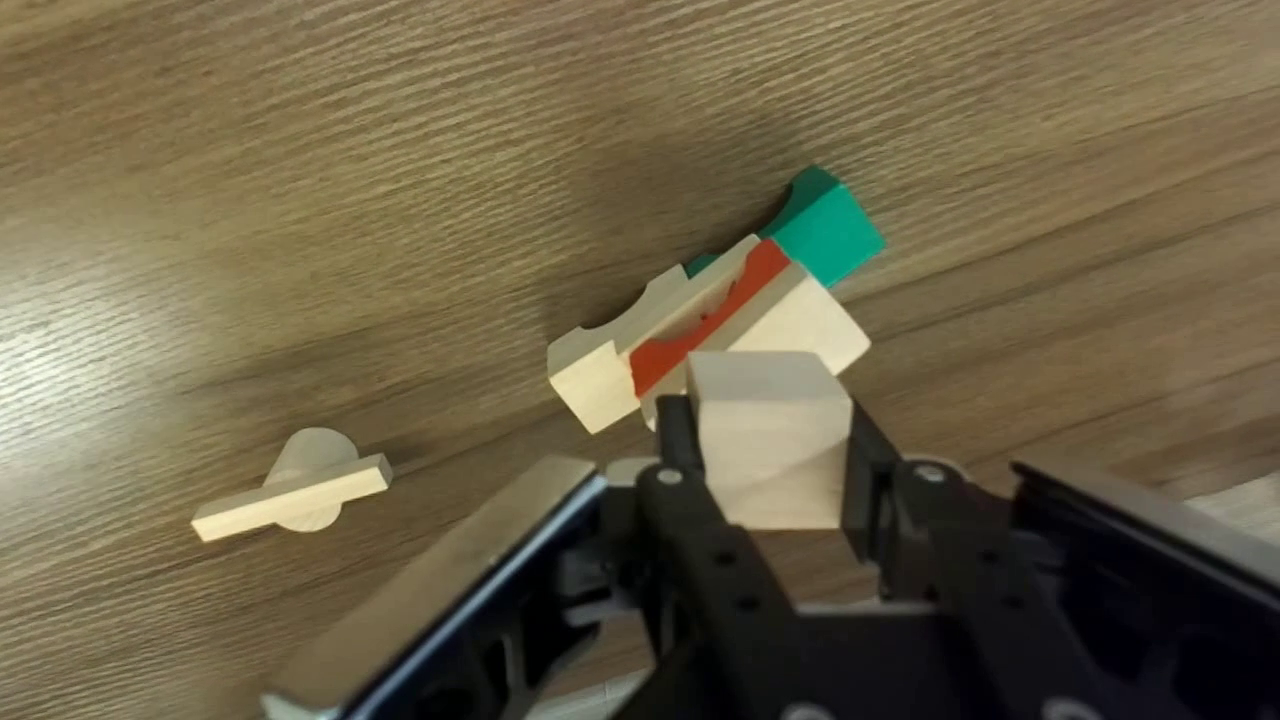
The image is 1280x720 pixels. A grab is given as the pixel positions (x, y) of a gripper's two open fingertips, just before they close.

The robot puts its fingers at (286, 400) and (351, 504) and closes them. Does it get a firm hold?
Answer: Yes

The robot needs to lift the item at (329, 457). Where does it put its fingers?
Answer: [[215, 487], [419, 429]]

